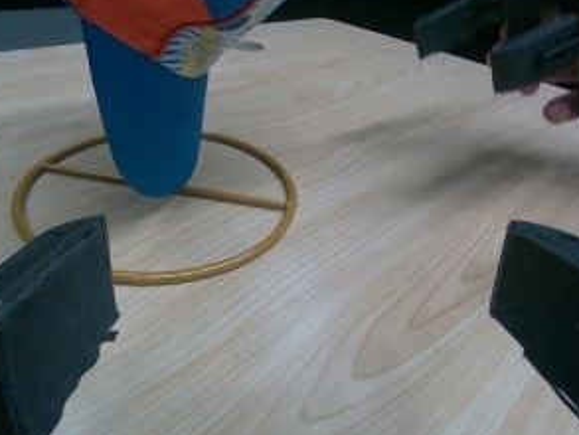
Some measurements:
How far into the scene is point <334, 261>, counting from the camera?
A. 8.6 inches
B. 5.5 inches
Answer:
A. 8.6 inches
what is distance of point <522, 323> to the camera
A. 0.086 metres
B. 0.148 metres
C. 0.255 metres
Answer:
A. 0.086 metres
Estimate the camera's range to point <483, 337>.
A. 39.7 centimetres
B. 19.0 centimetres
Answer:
B. 19.0 centimetres
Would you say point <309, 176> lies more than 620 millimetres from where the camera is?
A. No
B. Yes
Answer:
A. No
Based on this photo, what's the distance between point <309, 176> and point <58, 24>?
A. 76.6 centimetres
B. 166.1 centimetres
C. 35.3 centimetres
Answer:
B. 166.1 centimetres
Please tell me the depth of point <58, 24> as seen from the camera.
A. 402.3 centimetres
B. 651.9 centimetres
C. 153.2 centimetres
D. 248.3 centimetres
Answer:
C. 153.2 centimetres
